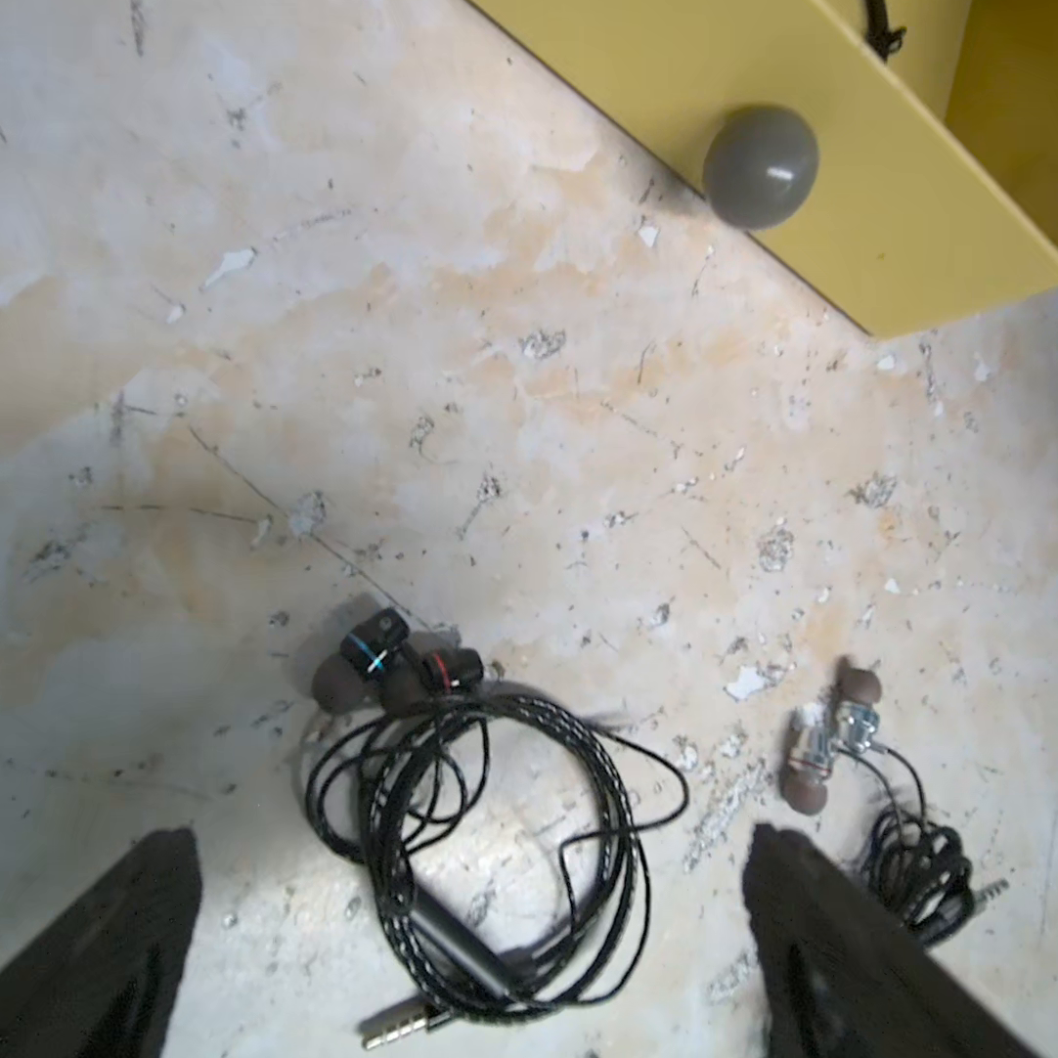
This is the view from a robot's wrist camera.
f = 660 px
Input: Planning a pinch grasp on the grey ball knob @ 761,159: how wide is it? A rough figure will do. Reply in plain English.
Output: Width-wise, the grey ball knob @ 761,159 comes in at 1 in.
